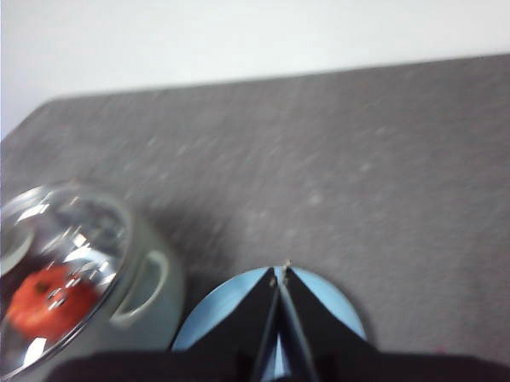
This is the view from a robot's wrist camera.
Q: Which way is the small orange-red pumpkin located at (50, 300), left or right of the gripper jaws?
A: Left.
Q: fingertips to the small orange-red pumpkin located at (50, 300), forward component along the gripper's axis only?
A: 20.5 cm.
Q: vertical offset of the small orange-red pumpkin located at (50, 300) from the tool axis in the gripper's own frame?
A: Down 15.4 cm.
